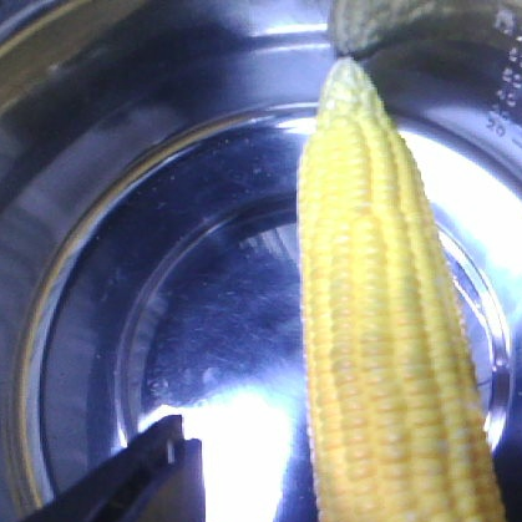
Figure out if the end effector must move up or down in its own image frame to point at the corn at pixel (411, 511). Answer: down
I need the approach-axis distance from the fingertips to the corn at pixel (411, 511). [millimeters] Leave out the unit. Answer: 17
